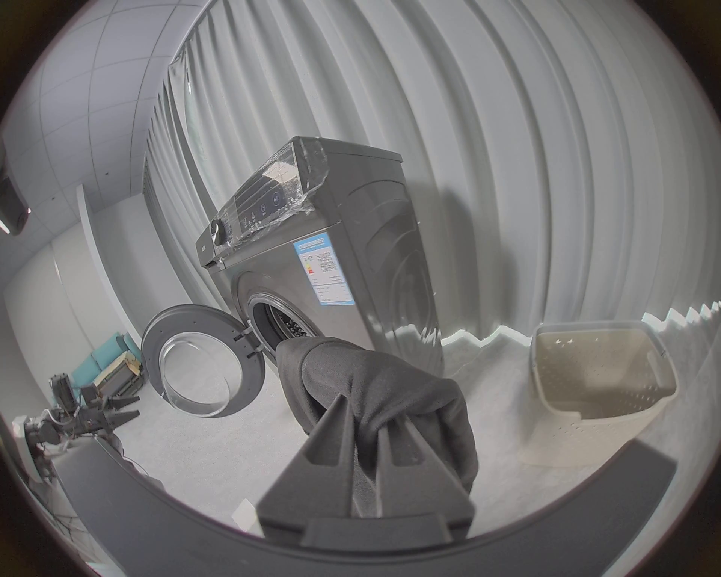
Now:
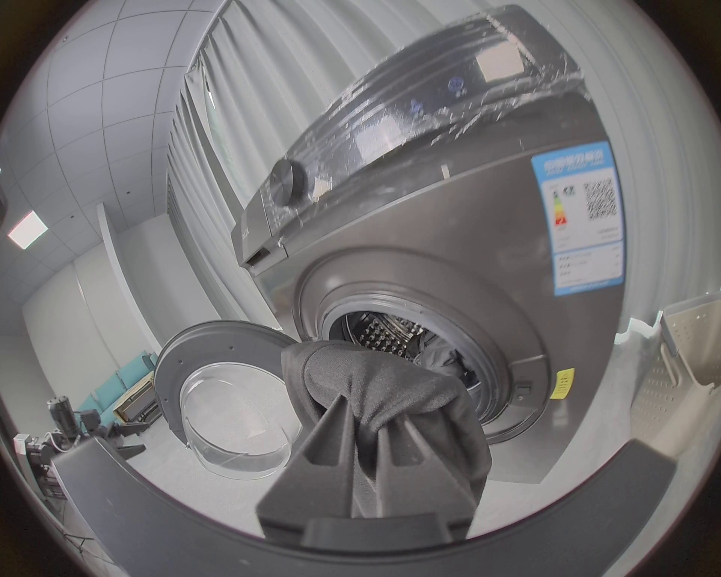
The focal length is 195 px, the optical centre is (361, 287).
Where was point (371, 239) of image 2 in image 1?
[254, 268]
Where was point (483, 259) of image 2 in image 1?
[291, 285]
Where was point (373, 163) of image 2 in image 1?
[245, 238]
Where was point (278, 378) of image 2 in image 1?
[224, 344]
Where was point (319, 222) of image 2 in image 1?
[234, 255]
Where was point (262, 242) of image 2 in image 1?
[211, 258]
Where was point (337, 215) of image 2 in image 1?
[240, 254]
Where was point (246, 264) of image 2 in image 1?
[204, 266]
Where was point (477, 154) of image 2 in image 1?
[276, 240]
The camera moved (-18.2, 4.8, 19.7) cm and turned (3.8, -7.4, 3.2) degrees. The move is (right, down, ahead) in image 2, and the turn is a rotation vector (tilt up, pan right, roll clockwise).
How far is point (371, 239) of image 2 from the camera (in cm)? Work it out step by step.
Same point in image 1: (254, 268)
Lens distortion: too large to triangulate
Estimated depth: about 19.8 cm
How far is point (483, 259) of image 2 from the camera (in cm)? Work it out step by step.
Same point in image 1: (291, 285)
Lens distortion: too large to triangulate
Estimated depth: about 14.8 cm
